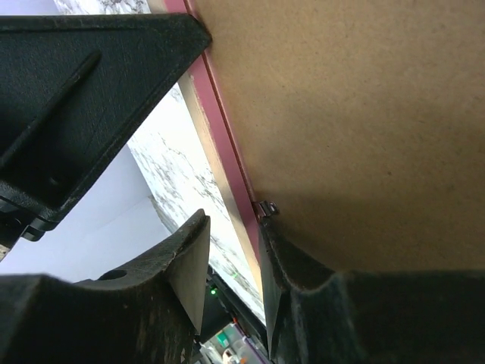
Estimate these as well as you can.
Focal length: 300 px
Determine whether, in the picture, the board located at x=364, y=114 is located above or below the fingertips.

Above.

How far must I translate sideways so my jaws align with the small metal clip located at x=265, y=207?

Right 0.6 inches.

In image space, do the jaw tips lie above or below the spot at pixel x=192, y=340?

Above.

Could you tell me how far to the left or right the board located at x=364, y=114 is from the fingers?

Right 1.4 inches.

